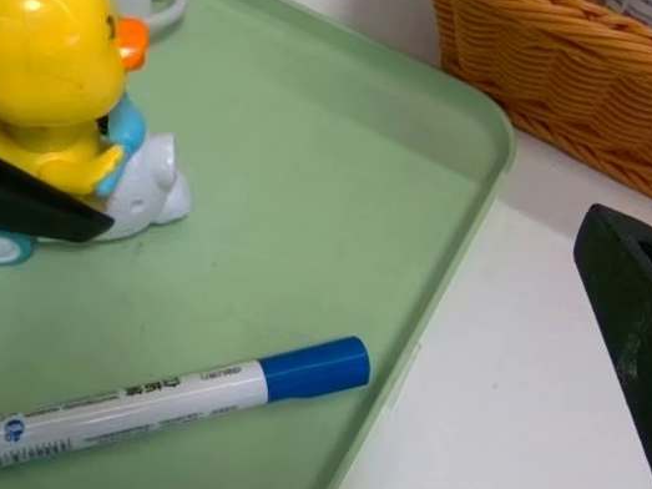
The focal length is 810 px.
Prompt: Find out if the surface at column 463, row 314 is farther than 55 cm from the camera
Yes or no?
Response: no

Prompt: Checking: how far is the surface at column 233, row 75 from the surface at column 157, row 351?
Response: 14.6 cm

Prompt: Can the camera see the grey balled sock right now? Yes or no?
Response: no

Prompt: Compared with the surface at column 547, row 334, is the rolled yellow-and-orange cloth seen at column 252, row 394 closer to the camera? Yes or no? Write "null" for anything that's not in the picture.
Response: null

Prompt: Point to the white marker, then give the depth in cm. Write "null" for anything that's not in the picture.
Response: column 151, row 402, 25.8 cm

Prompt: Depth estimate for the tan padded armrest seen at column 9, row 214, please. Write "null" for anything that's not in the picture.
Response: null

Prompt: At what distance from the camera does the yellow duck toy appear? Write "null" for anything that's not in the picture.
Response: 22.2 cm

